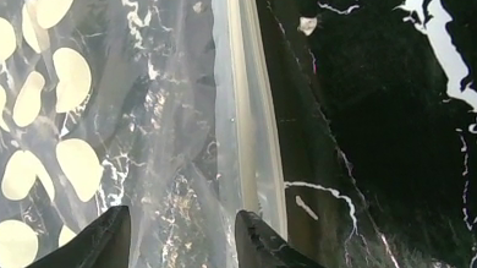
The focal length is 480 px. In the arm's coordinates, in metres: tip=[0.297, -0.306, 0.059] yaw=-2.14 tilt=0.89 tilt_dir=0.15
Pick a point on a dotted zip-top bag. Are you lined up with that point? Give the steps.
Dotted zip-top bag: at (42, 146)
Spot straight below the gripper: (246, 196)
Error right in the image ≈ -0.126 m
Error up in the image ≈ 0.002 m
Image right, in the arm's axes = (cos(yaw), sin(yaw)) = (cos(-2.14), sin(-2.14)) = (-0.539, -0.842)
Image up, in the arm's axes = (-sin(yaw), cos(yaw)) = (0.842, -0.539)
Move = error right * image right + error up * image up = -0.126 * (-0.539, -0.842) + 0.002 * (0.842, -0.539) = (0.070, 0.105) m
New position = tip + move = (0.297, -0.306) + (0.070, 0.105) = (0.367, -0.201) m
Distance to move = sqrt(0.070^2 + 0.105^2) = 0.126 m
Lined up (within 0.02 m)? 0.126 >= 0.02, so no
